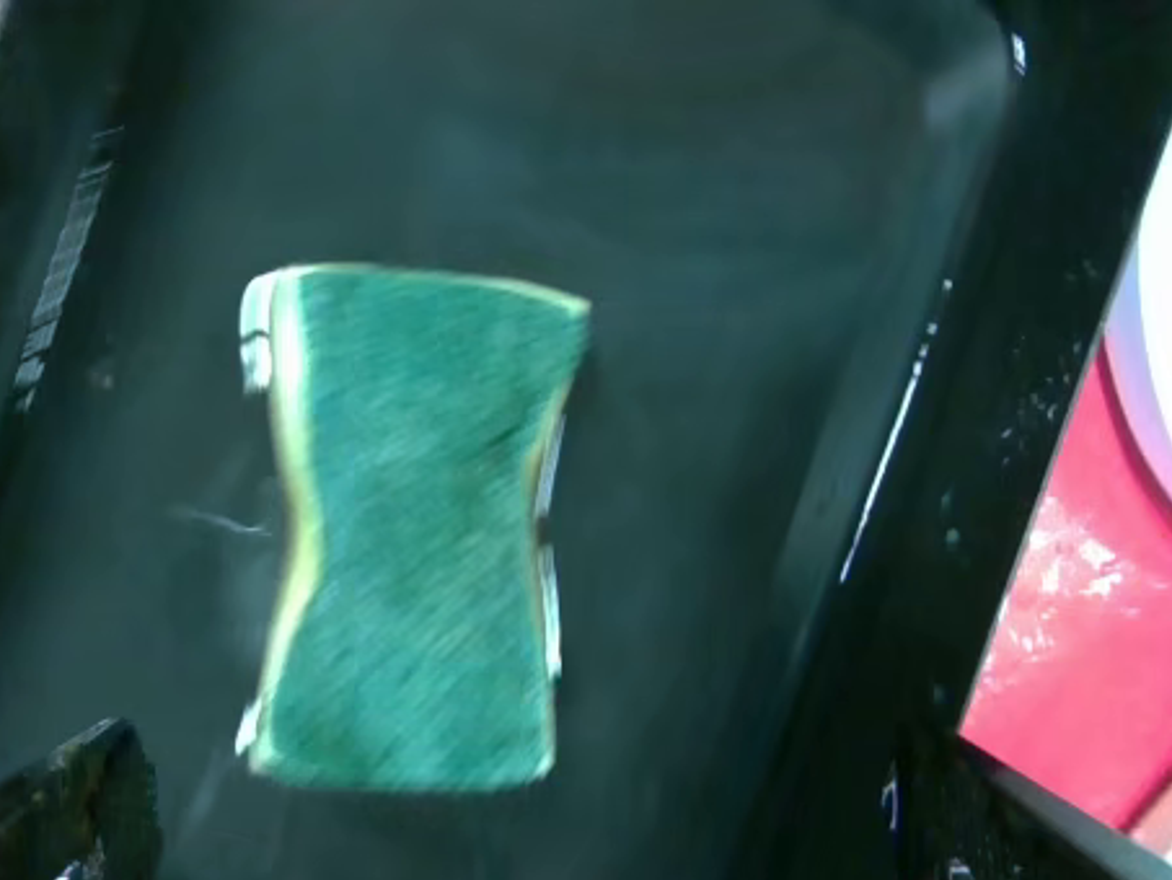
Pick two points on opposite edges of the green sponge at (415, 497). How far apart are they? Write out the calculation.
Real size ≈ 8.9 cm
Edges: (415, 273), (415, 788)
Apparent size = 788 - 273 = 515 px
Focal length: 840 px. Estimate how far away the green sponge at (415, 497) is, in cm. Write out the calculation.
Depth = focal length · real size / apparent size = 840 · 8.9 / 515 = 14.5 cm
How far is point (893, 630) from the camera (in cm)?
17.8
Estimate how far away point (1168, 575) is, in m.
0.209
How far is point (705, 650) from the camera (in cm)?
18.5
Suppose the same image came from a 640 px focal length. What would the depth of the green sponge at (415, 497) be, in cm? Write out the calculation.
Depth = focal length · real size / apparent size = 640 · 8.9 / 515 = 11.1 cm
